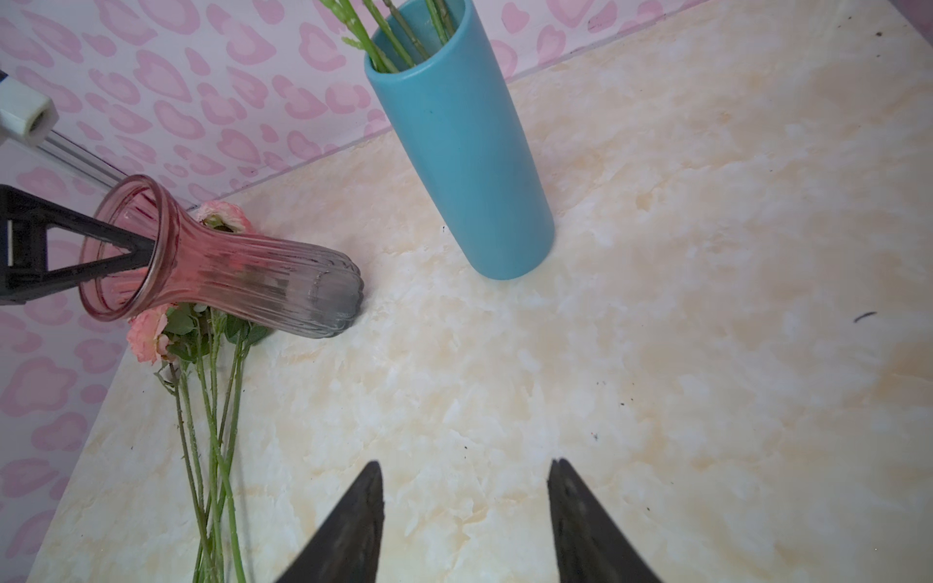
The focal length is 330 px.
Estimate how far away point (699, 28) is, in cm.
37.9
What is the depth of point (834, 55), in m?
0.307
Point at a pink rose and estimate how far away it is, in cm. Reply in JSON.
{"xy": [215, 213], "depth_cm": 52.5}
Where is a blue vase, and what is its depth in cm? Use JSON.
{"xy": [448, 106], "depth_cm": 18.5}
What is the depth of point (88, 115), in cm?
56.2
